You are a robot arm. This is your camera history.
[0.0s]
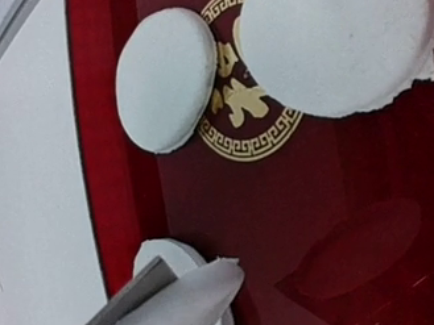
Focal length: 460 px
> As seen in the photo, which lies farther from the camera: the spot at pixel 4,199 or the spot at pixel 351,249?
The spot at pixel 4,199
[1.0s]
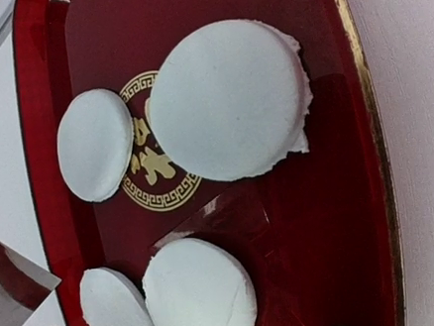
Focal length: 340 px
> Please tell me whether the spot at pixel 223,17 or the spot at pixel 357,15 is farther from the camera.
The spot at pixel 223,17
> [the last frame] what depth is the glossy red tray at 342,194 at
~9.2 centimetres
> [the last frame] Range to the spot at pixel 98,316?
~15.5 centimetres
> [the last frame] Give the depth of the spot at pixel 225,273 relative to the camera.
~11.1 centimetres
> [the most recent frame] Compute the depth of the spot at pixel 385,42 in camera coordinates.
~8.4 centimetres
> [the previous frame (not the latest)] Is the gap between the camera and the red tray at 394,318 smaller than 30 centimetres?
Yes
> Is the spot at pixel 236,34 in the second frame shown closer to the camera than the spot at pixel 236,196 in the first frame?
Yes
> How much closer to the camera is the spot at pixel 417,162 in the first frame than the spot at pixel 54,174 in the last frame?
6.7 centimetres
